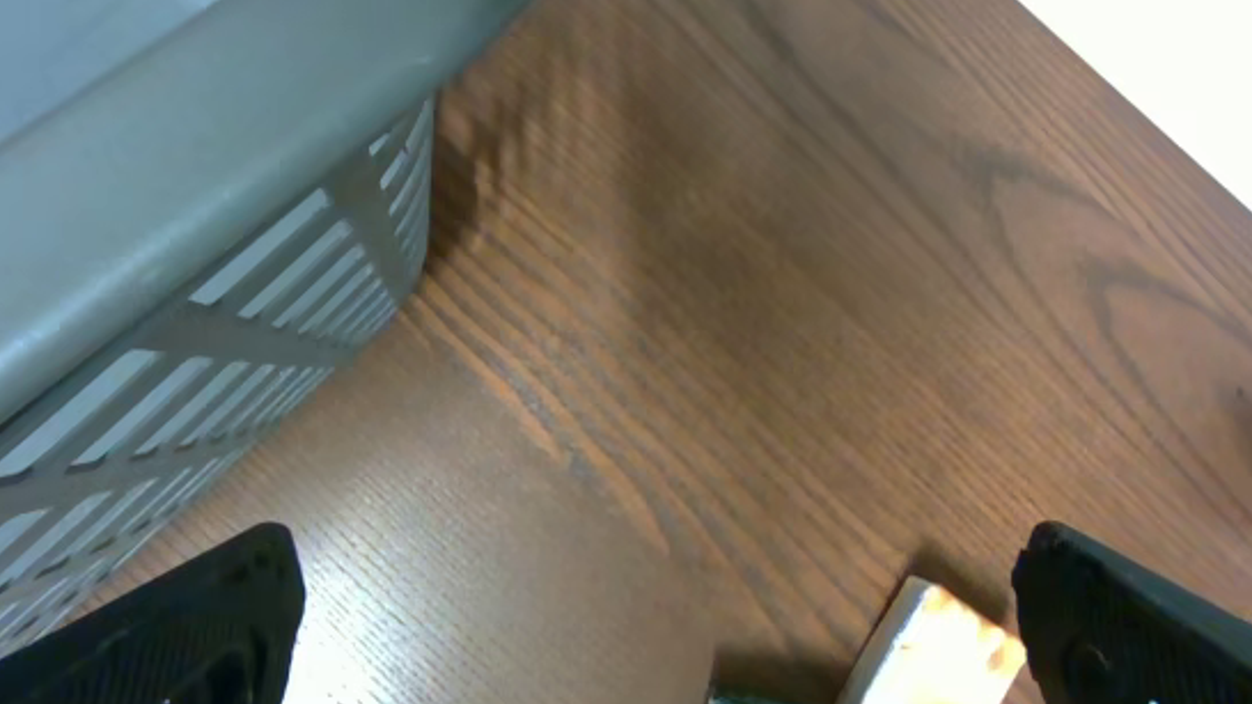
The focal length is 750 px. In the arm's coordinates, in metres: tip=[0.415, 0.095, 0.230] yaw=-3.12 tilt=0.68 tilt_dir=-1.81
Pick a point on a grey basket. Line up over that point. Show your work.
Grey basket: pixel (170, 209)
Where the gripper would land: (536, 485)
Error right in the picture ≈ -0.054 m
Error up in the picture ≈ 0.039 m
Picture right, in the arm's axes = (cos(yaw), sin(yaw)) = (cos(-3.12), sin(-3.12)) = (-1.000, -0.022)
Picture up, in the arm's axes = (-sin(yaw), cos(yaw)) = (0.022, -1.000)
Move = error right × picture right + error up × picture up = -0.054 × (-1.000, -0.022) + 0.039 × (0.022, -1.000) = (0.055, -0.038) m
Target = tip + move = (0.415, 0.095) + (0.055, -0.038) = (0.470, 0.057) m
Distance to move = √(0.055² + (-0.038)²) = 0.067 m
Lined up to begin with (within 0.02 m)? 0.067 ≥ 0.02, so no
